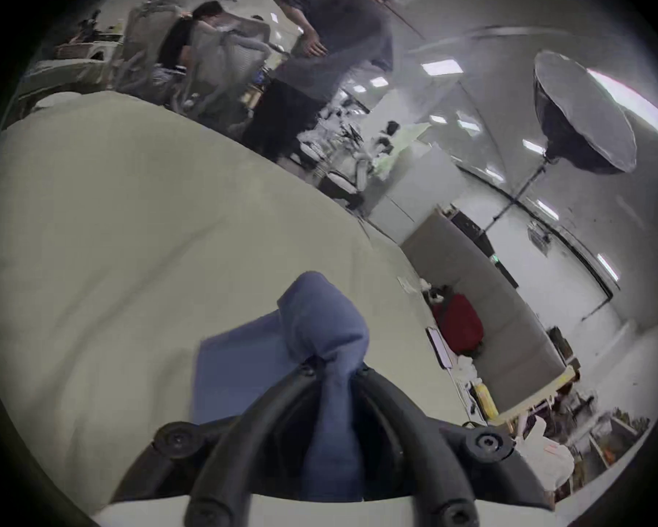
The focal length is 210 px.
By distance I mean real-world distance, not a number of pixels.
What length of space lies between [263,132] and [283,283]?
32.86 inches

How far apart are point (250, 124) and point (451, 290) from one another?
3.754 ft

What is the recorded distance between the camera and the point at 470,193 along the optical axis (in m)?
6.195

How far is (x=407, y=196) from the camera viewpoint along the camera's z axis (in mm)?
3085

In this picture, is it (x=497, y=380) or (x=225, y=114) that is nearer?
(x=497, y=380)

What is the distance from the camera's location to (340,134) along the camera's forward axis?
3.103 metres

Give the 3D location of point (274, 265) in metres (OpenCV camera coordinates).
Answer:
(-0.105, 0.003, 0.389)

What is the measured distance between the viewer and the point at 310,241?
0.552m

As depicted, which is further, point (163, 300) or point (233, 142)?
point (233, 142)

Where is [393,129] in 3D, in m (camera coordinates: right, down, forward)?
(0.920, -1.956, 2.527)

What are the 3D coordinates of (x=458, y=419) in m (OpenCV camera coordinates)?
(0.360, 0.432, 0.394)

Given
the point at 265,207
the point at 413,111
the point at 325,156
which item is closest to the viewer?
the point at 265,207

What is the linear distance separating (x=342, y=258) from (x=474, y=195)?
312.18 inches

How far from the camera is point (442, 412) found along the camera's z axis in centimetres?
37.9

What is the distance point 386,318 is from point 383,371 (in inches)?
7.07

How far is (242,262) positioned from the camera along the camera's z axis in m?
0.336

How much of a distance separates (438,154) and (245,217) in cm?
329.9

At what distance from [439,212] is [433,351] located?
0.861 meters

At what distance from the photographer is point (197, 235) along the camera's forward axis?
0.999 ft

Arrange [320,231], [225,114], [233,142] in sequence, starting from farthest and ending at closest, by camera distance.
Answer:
[225,114], [233,142], [320,231]

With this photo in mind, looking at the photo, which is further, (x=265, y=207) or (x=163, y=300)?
(x=265, y=207)

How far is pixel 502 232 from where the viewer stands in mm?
4604

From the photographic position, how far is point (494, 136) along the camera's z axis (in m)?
4.704
